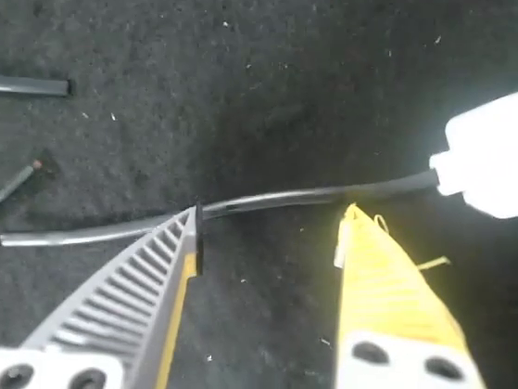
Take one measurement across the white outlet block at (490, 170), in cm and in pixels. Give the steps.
Actual span: about 3.0 cm
Endpoints: (490, 101), (490, 214)
Apparent span = 214 - 101 = 113 px
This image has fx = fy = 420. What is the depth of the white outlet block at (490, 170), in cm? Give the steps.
Depth = focal length * actual span / apparent span = 420 * 3.0 / 113 = 11.2 cm
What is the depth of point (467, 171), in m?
0.113
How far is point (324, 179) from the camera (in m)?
0.131
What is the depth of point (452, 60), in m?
0.126
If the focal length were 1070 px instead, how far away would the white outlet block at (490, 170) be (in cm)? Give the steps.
Depth = focal length * actual span / apparent span = 1070 * 3.0 / 113 = 28.4 cm
